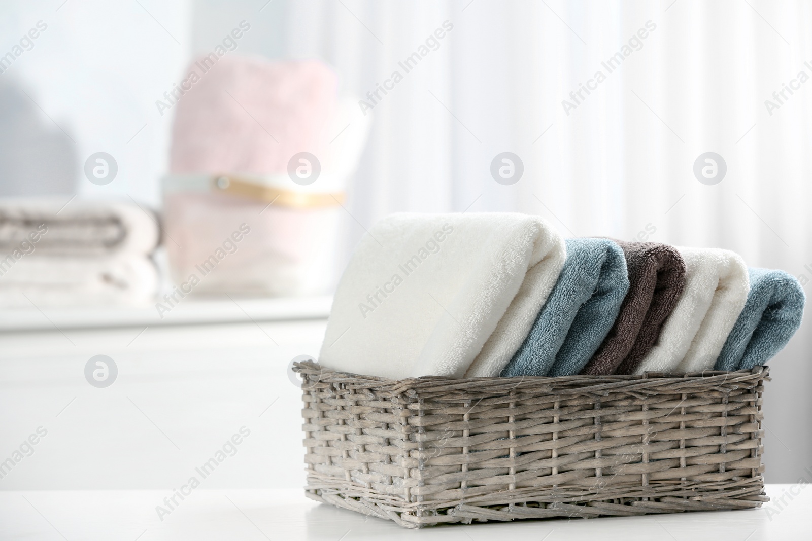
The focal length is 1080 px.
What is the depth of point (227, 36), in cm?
151.5
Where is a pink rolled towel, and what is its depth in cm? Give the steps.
Pixel: (251, 115)
Edges: (173, 141), (335, 87)
Size in pixels = sqrt((335 - 173)**2 + (141 - 87)**2) = 171 px
Physical size ~ 23.2 cm
Distance = focal length * physical size / size in pixels = 1080 * 23.2 / 171 = 146.5 cm
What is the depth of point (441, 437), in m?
0.899
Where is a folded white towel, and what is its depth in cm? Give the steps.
Pixel: (441, 295)
Edges: (324, 339), (563, 247)
Size in pixels = sqrt((563 - 324)**2 + (339 - 247)**2) = 256 px
Physical size ~ 22.6 cm
Distance = focal length * physical size / size in pixels = 1080 * 22.6 / 256 = 95.3 cm
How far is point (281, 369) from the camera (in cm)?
148.9
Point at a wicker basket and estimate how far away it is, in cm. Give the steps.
Pixel: (532, 446)
Edges: (308, 446), (759, 443)
Size in pixels = sqrt((759 - 308)**2 + (446 - 443)**2) = 451 px
Physical size ~ 38.9 cm
Distance = focal length * physical size / size in pixels = 1080 * 38.9 / 451 = 93.2 cm
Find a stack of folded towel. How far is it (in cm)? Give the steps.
Pixel: (546, 303)
Edges: (335, 297), (800, 310)
Size in pixels = sqrt((800 - 335)**2 + (310 - 297)**2) = 465 px
Physical size ~ 40.3 cm
Distance = focal length * physical size / size in pixels = 1080 * 40.3 / 465 = 93.6 cm
